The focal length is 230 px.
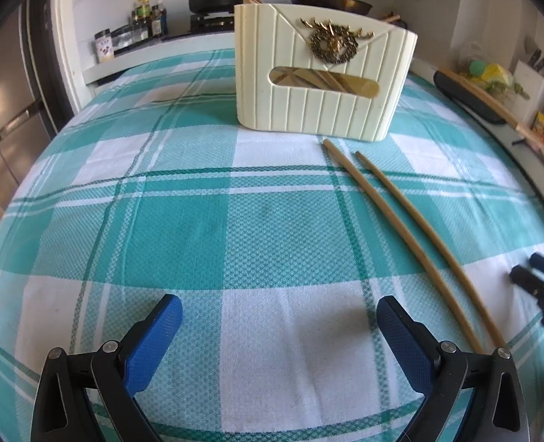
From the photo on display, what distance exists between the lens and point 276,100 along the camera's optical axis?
18.6 cm

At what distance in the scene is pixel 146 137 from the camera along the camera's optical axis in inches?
8.25

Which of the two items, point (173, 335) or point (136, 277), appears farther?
point (136, 277)

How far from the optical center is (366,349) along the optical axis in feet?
0.317

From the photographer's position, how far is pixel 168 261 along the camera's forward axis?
125 mm

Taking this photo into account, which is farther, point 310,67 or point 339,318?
point 310,67

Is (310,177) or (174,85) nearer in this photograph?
(310,177)

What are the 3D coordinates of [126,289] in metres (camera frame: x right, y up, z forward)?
(-0.086, -0.039, 0.112)

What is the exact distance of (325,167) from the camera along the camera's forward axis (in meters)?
0.180

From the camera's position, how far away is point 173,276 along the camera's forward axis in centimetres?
12.0

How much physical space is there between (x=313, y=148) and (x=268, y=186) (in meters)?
0.066

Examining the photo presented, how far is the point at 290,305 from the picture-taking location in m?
0.113

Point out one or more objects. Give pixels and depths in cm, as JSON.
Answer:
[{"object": "cream ribbed plastic holder", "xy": [318, 71], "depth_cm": 16.2}]

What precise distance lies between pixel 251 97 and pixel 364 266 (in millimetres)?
168

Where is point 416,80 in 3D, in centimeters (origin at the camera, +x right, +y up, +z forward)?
(40.8, 41.3, 47.4)

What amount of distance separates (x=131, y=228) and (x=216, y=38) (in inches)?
22.93

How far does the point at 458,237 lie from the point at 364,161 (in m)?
0.106

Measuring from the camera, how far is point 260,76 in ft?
0.553
